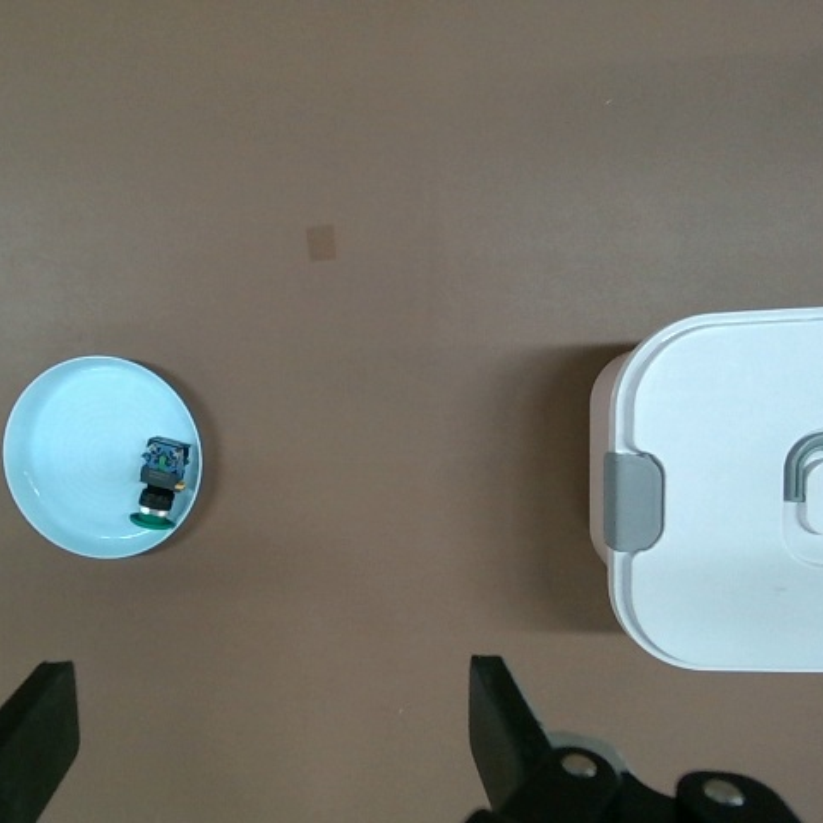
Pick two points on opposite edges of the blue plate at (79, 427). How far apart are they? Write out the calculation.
Actual size ≈ 18.4 cm
Edge pixels: (102, 357), (102, 558)
Size in the image = 558 - 357 = 201 px
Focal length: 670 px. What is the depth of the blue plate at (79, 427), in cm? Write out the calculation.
Distance from the camera = focal length · actual size / size in the image = 670 · 18.4 / 201 = 61.3 cm
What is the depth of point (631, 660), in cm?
59.4
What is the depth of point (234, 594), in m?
0.62
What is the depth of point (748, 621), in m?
0.43
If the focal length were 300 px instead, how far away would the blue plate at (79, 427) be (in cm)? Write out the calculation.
Distance from the camera = focal length · actual size / size in the image = 300 · 18.4 / 201 = 27.5 cm
